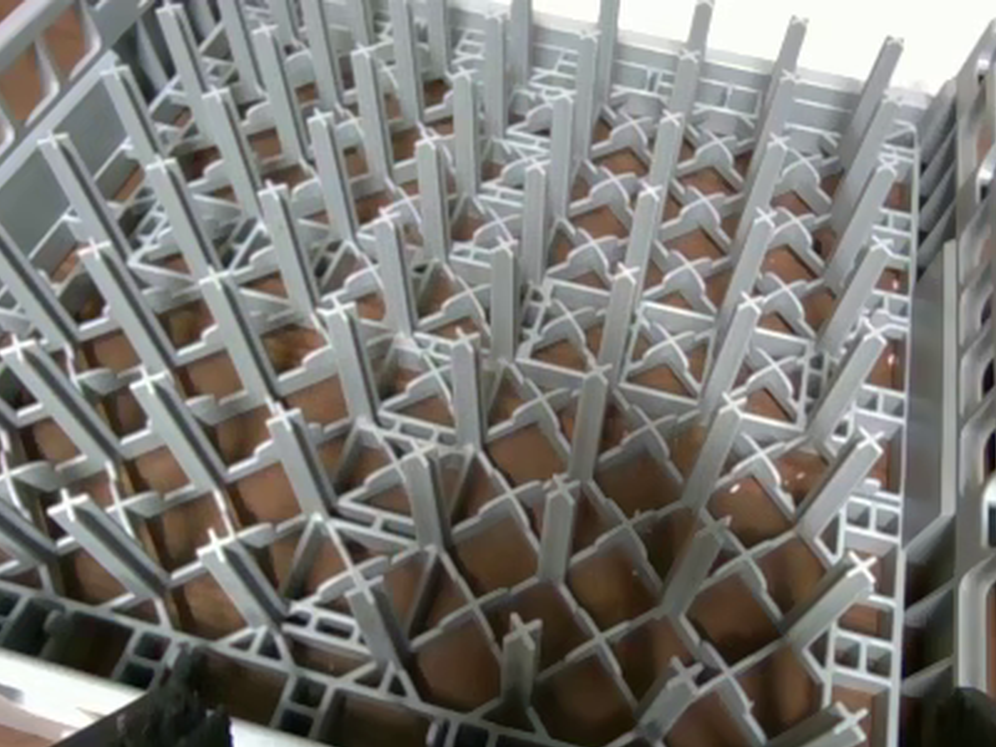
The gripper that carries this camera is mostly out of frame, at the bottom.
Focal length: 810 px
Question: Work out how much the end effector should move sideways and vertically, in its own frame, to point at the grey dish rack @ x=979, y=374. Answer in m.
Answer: right: 0.180 m, down: 0.051 m

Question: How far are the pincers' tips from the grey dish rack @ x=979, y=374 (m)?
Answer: 0.315 m

